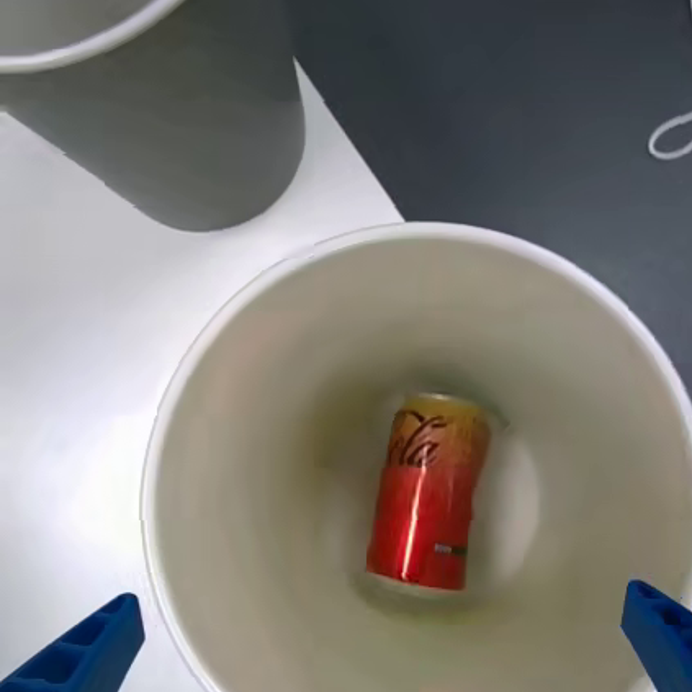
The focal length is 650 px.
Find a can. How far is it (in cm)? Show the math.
Pixel: (429, 493)
Endpoints: (412, 585), (446, 396)
Apparent size = sqrt((446 - 412)**2 + (585 - 396)**2) = 192 px
Physical size ~ 11.3 cm
Depth = focal length * physical size / apparent size = 650 * 11.3 / 192 = 38.3 cm
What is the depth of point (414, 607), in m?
0.43
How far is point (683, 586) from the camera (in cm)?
22.9
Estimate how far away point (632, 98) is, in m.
1.24
